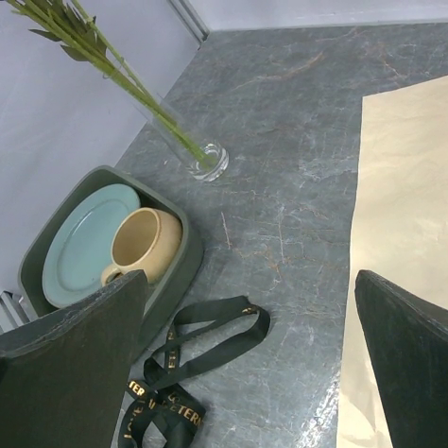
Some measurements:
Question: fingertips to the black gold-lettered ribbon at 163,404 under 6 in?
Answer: No.

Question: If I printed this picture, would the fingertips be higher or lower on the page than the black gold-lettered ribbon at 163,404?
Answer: Higher.

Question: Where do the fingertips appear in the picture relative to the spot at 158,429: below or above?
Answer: Above.

